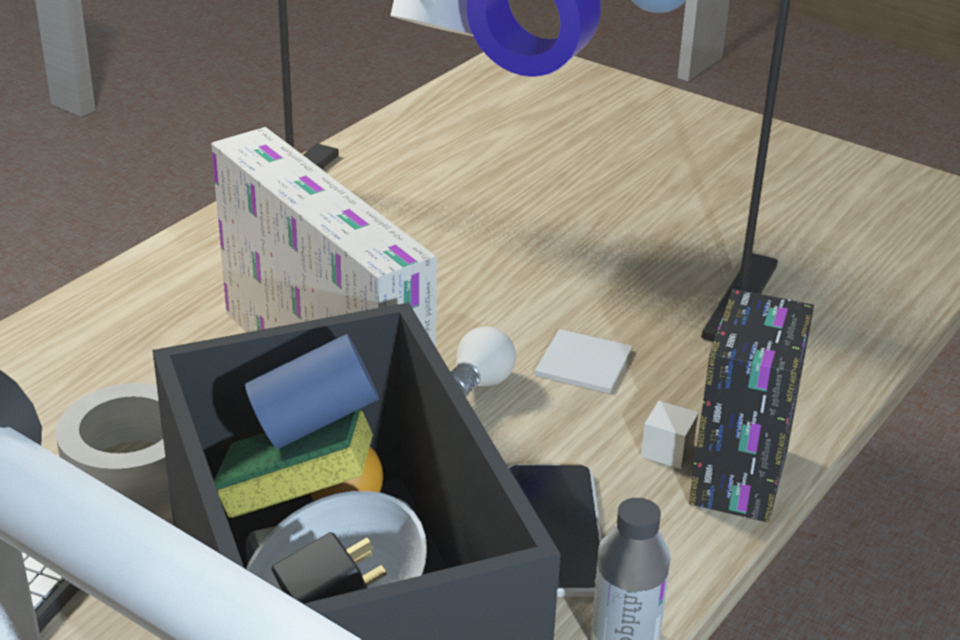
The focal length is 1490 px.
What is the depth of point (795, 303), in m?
1.20
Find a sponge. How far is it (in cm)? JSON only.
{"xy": [292, 465], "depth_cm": 106.5}
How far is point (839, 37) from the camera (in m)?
4.01
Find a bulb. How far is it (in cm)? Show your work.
Location: (483, 358)
Opposite edges: (469, 332), (495, 383)
Apparent size = sqrt((495 - 469)**2 + (383 - 332)**2) = 57 px
Physical size ~ 5.2 cm
Depth = focal length * physical size / apparent size = 1490 * 5.2 / 57 = 135.9 cm
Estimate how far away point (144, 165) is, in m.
3.33
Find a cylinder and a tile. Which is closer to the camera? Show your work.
Cylinder: pixel (311, 391), depth ~ 106.2 cm
Tile: pixel (583, 361), depth ~ 138.4 cm
Comparison: 106.2 < 138.4
Answer: cylinder
